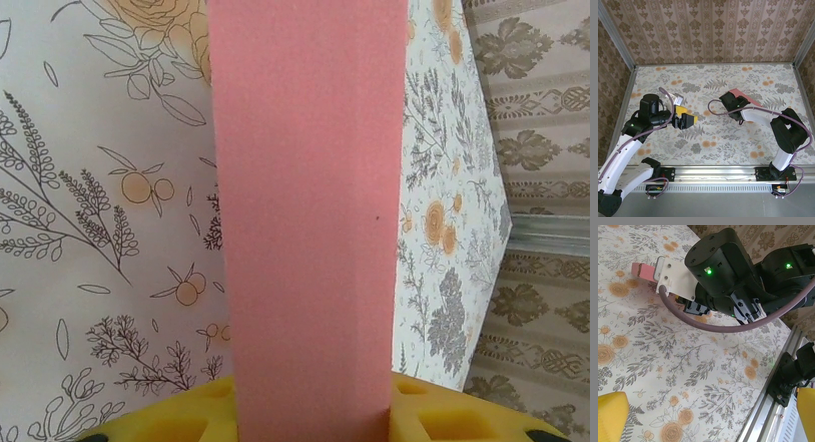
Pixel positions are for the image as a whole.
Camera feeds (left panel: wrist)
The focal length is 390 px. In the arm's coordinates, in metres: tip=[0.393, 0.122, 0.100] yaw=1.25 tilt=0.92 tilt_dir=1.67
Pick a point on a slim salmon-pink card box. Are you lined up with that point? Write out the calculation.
Slim salmon-pink card box: at (307, 201)
Spot straight below the gripper: (138, 321)
Error right in the picture: about -0.022 m (as if seen from straight overhead; perspective puts the point's pixel right of the landing spot)
Error up in the picture: about 0.045 m
Picture right, in the arm's axes = (cos(yaw), sin(yaw)) = (cos(1.25), sin(1.25)) = (0.315, 0.949)
Picture up, in the arm's axes = (-sin(yaw), cos(yaw)) = (-0.949, 0.315)
Move = error right * picture right + error up * picture up = -0.022 * (0.315, 0.949) + 0.045 * (-0.949, 0.315) = (-0.050, -0.007) m
Target = tip + move = (0.393, 0.122) + (-0.050, -0.007) = (0.343, 0.115) m
Distance to move = sqrt((-0.050)^2 + (-0.007)^2) = 0.050 m
Lined up (within 0.02 m)? 0.050 >= 0.02, so no
